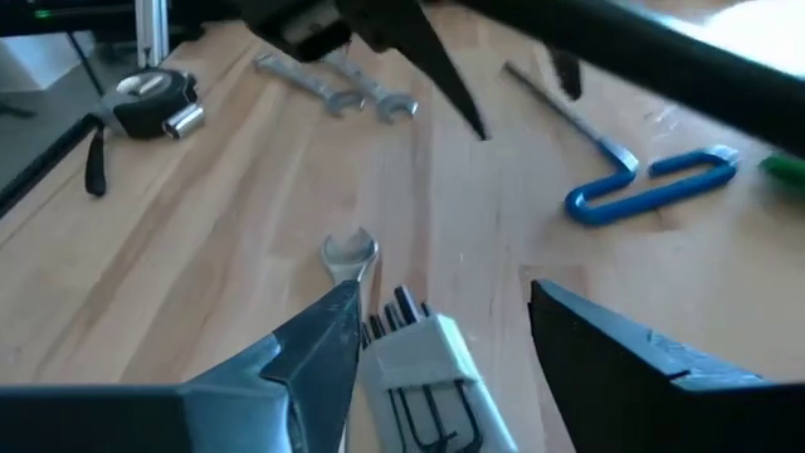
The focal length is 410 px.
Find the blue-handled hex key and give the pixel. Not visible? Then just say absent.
column 657, row 196

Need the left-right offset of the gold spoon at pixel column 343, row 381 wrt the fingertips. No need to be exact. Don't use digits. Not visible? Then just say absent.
absent

